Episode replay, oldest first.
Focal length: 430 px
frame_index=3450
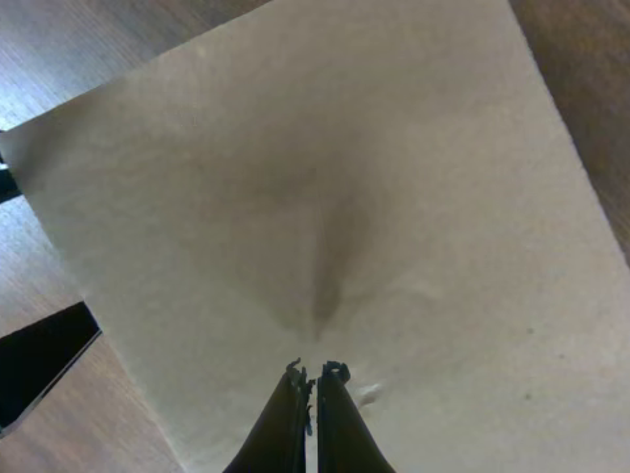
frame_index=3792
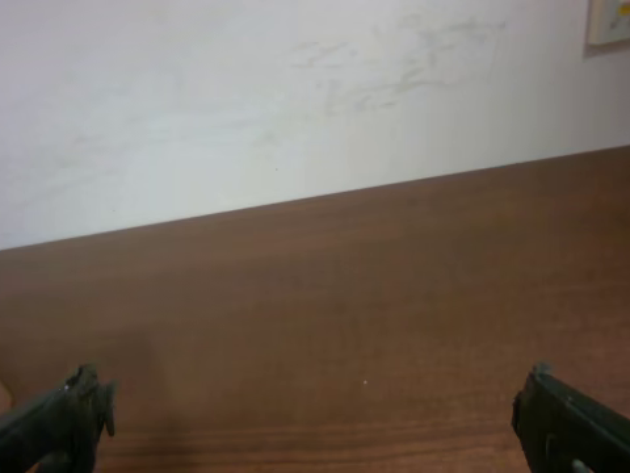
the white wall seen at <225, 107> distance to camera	57.5 centimeters
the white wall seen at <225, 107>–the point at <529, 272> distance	42.3 centimeters
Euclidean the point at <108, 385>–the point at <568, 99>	63.0 centimeters
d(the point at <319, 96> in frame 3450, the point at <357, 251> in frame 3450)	4.2 centimeters
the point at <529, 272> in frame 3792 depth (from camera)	39.1 centimeters
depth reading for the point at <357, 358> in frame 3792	33.9 centimeters
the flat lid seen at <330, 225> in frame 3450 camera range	11.3 centimeters
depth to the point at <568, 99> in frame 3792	56.3 centimeters
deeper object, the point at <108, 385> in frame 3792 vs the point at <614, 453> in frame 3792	The point at <108, 385> in frame 3792
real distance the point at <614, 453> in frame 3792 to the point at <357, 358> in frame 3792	28.1 centimeters
